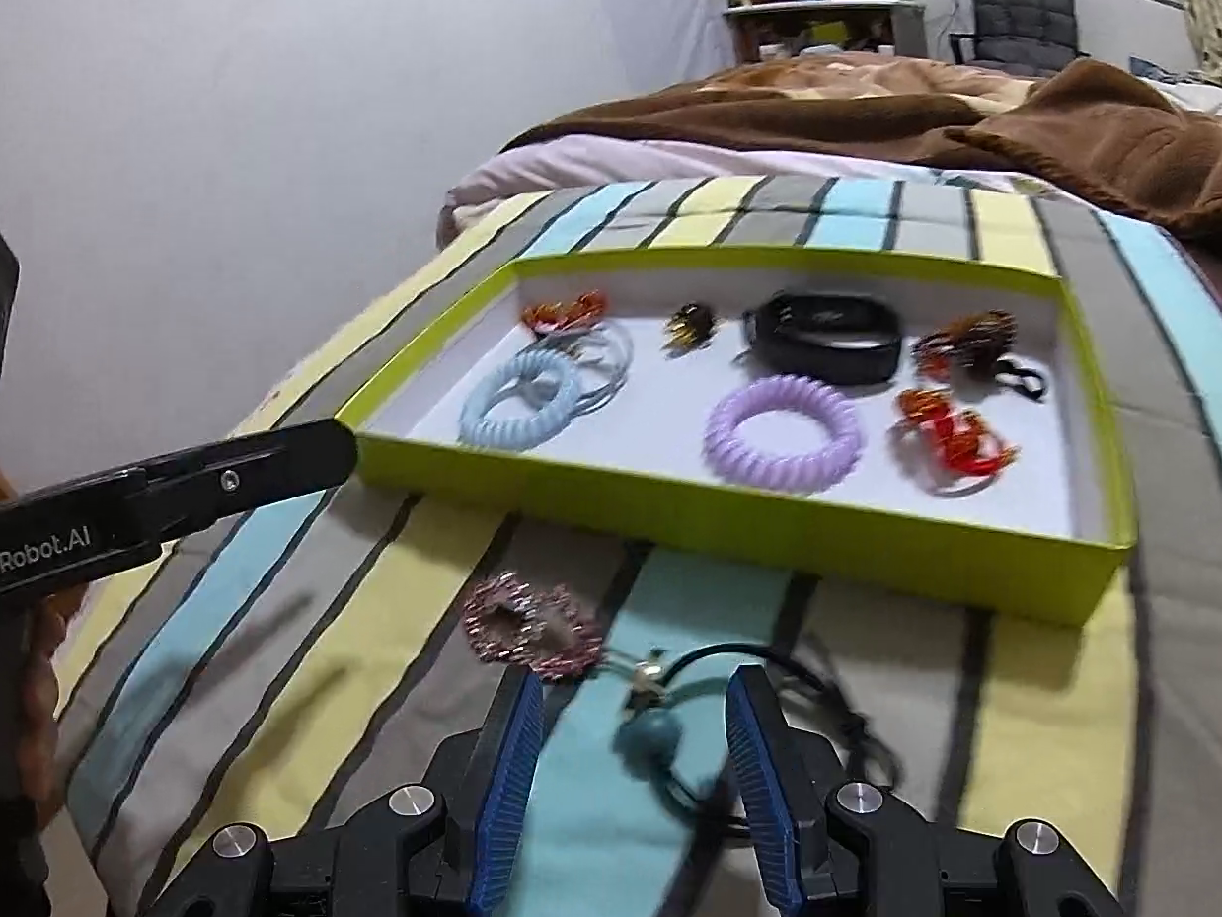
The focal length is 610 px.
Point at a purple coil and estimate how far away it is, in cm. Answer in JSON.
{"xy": [795, 473], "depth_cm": 18.4}
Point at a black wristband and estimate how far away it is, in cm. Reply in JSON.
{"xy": [833, 326], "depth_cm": 24.1}
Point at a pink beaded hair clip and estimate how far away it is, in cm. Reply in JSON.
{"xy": [548, 634], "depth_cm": 16.8}
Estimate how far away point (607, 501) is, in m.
0.178
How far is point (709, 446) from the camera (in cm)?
20.3
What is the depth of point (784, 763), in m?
0.085
